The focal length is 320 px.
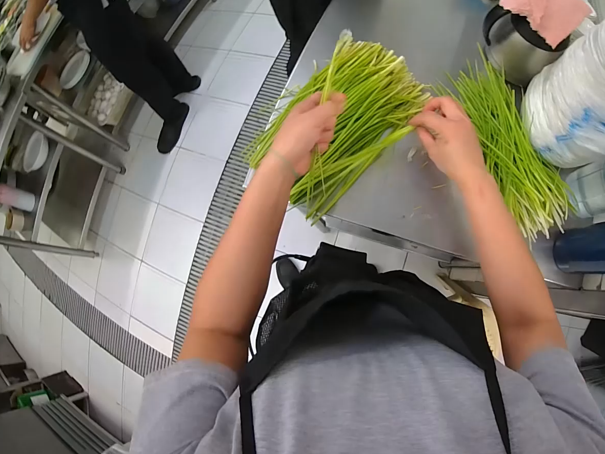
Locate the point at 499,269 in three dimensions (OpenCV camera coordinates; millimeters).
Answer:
(227, 55, 317)

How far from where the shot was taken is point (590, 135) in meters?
0.258

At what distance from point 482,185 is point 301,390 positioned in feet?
0.984

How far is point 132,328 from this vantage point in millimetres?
1463

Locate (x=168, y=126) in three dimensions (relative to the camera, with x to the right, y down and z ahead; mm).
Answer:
(-726, -496, 1493)

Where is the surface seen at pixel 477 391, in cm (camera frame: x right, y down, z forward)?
(12.4, 12.8, 18.8)

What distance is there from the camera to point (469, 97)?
1.388 ft

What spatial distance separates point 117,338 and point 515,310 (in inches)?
74.33

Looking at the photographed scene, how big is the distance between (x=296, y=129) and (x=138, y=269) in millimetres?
1461

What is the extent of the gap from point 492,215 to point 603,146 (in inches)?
7.54

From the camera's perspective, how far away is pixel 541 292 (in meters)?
0.274

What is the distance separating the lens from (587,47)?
7.36 inches

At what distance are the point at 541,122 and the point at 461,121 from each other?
15.6 cm

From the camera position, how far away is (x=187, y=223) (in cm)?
146.1

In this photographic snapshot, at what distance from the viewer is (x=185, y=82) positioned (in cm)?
153.4

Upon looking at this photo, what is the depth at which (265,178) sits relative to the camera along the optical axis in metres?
0.330

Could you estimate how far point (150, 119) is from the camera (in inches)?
63.49
